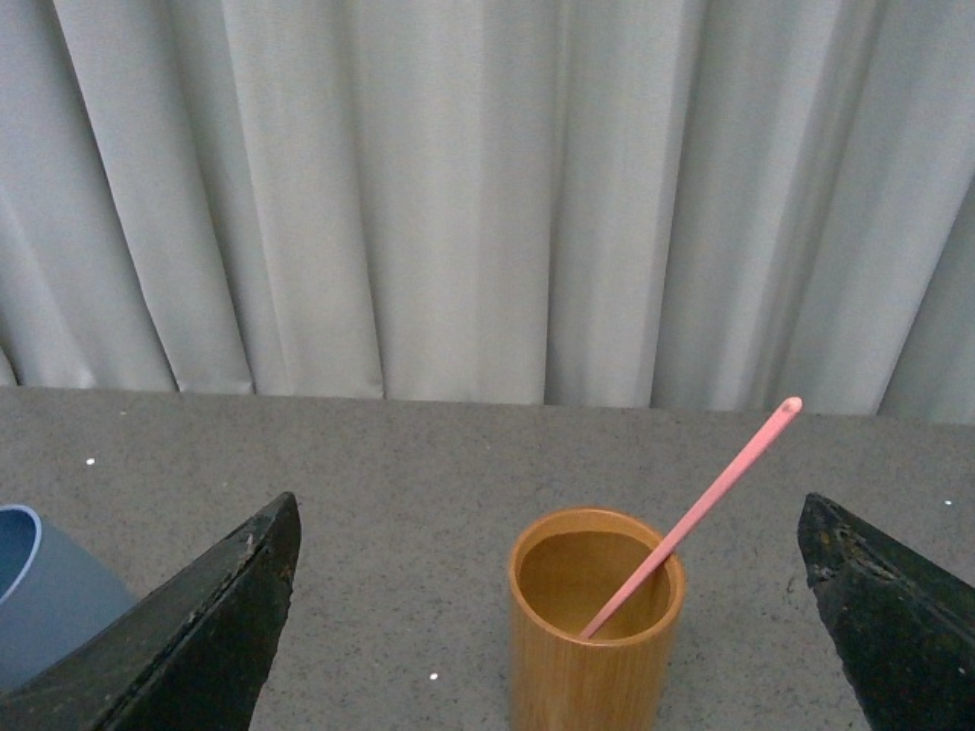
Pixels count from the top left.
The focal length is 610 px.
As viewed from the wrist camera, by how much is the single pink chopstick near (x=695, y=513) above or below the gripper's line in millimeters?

125 mm down

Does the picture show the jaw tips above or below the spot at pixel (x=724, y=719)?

above

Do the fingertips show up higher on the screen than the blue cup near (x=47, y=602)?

yes

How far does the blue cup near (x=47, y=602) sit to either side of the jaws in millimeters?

223 mm to the left

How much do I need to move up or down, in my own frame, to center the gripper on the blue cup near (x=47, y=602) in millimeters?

174 mm down

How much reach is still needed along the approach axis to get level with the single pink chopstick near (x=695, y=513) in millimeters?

133 mm

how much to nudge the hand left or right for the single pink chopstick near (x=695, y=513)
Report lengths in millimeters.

87 mm to the right

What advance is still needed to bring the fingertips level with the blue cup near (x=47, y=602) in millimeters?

121 mm

